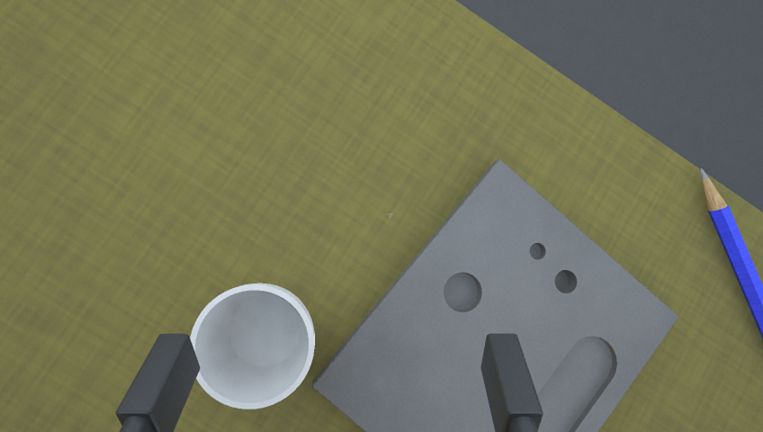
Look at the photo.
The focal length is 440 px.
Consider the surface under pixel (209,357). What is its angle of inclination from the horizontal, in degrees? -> 85°
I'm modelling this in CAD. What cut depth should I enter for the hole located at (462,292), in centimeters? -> 0.7 centimeters
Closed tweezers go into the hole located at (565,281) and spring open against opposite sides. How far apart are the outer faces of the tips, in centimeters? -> 1.1 centimeters
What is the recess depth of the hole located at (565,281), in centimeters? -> 0.8 centimeters
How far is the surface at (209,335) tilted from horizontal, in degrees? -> 83°
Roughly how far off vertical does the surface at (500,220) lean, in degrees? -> 90°
